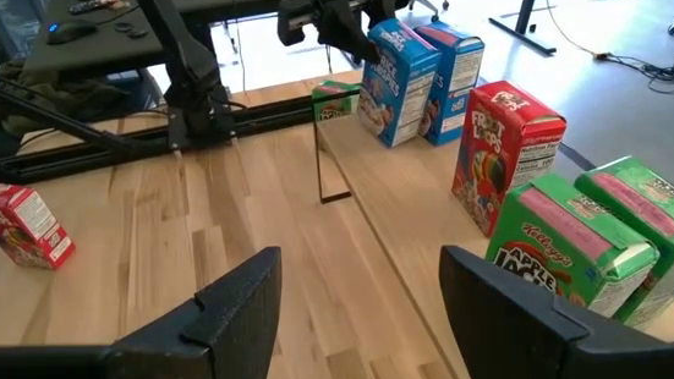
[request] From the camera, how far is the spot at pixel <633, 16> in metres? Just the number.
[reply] 3.3
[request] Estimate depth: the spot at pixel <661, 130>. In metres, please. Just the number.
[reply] 2.2
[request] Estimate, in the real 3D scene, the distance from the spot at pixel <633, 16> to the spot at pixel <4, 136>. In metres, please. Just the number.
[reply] 4.3
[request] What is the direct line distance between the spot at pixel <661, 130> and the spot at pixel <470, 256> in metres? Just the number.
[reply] 2.7
